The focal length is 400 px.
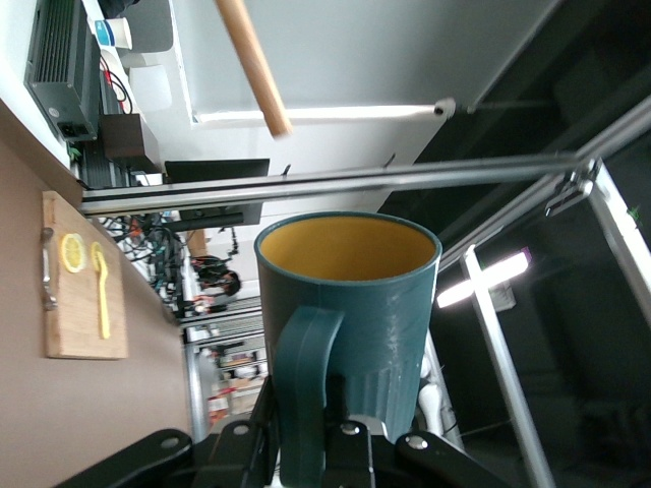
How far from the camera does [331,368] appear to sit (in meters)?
0.138

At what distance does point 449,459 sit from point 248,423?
0.059 meters

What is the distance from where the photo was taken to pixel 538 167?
98.2 centimetres

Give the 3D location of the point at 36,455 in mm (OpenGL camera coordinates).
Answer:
(-340, -242, -456)

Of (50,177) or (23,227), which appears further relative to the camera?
(50,177)

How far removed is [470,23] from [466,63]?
43.0 centimetres

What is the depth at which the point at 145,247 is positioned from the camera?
1.130m

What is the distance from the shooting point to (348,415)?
0.133 meters

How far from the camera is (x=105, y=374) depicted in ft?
2.381

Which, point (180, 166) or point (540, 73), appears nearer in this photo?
point (180, 166)

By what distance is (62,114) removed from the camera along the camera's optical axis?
2.053 ft

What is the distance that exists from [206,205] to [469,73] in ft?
11.380

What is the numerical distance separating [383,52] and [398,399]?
10.832ft

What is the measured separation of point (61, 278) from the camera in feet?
1.817

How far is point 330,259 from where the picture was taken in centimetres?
20.0

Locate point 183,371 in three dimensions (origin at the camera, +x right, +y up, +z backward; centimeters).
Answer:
(-64.6, -55.0, -174.9)

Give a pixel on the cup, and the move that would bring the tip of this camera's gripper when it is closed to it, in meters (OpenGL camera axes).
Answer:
(346, 325), offset (0.016, 0.036, 0.032)

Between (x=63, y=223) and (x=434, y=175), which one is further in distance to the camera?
(x=434, y=175)
